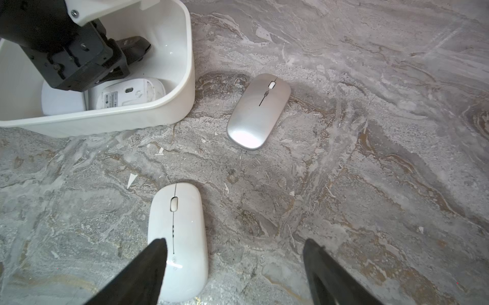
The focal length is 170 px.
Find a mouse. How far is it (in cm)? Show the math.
Position in the image: (260, 105)
Opposite edges: (239, 145), (276, 76)
Apparent span = sqrt((276 - 239)**2 + (145 - 76)**2) = 78 px
True span ~ 10.8 cm
Distance = focal length * true span / apparent span = 170 * 10.8 / 78 = 23.5 cm
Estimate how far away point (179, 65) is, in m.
0.278
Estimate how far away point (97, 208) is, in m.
0.216
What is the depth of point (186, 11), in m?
0.227
